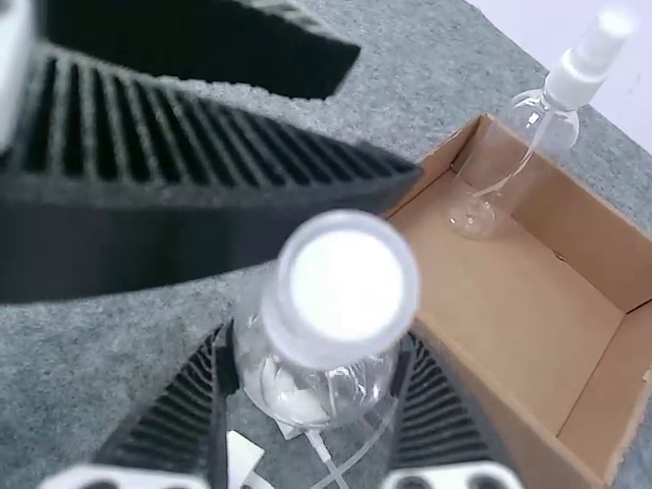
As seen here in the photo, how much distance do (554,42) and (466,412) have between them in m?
0.44

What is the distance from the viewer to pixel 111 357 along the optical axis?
0.705 feet

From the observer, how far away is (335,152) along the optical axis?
73 millimetres

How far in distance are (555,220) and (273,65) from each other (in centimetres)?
25.9

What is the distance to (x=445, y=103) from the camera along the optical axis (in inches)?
14.87

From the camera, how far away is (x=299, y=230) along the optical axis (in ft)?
0.22

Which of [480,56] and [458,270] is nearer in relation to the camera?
[458,270]

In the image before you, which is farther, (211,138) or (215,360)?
(215,360)

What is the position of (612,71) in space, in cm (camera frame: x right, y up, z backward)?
(24.3, 15.3, -40.4)

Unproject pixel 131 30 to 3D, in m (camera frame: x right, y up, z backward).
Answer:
(-0.037, 0.039, -0.082)

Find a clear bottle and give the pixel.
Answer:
(316, 376)

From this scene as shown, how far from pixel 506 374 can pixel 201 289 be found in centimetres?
17.5

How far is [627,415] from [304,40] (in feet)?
0.71

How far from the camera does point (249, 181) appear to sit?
6.2 centimetres

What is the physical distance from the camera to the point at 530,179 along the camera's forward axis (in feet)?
0.84

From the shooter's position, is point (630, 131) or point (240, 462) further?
point (630, 131)

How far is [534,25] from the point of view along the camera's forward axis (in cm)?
43.6

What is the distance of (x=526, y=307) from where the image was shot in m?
0.29
